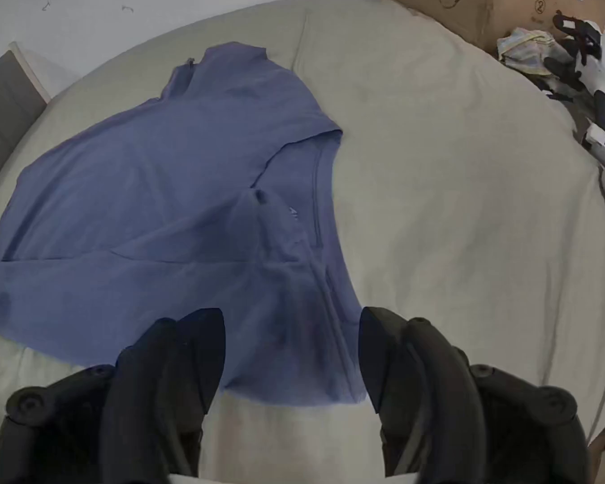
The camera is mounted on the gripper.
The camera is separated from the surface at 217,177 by 22.7cm.
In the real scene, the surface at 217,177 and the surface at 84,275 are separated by 18.6cm, point to point.
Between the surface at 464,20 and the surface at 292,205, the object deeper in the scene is the surface at 464,20.
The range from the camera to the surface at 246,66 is 32.0cm.
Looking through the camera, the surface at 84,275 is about 20.7cm away.
